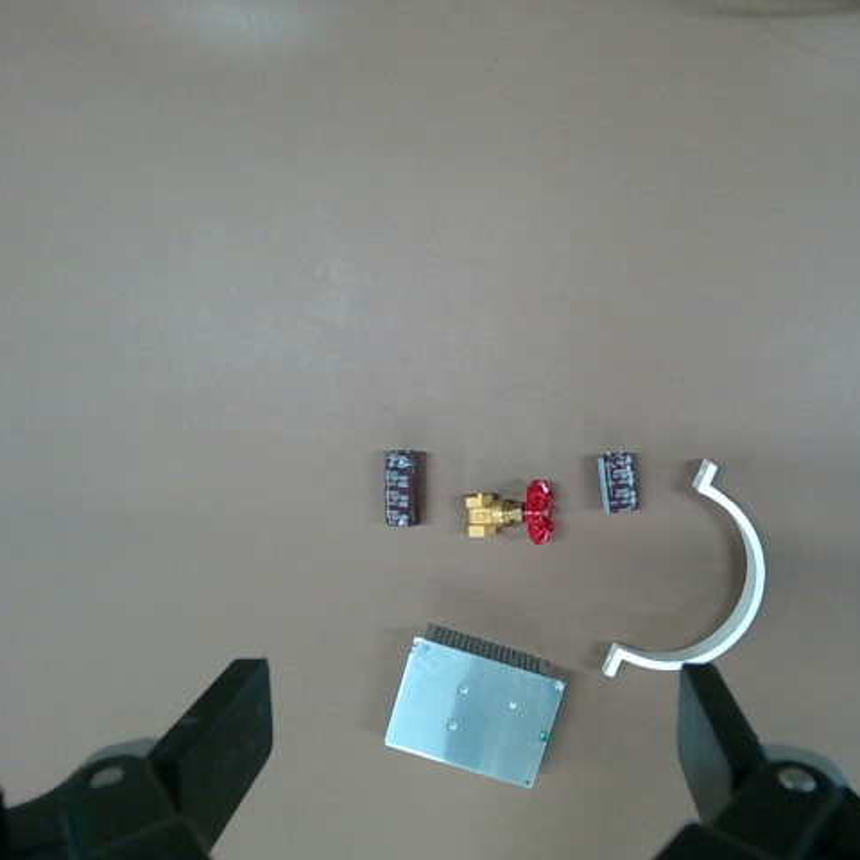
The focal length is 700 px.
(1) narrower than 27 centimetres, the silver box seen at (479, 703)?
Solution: yes
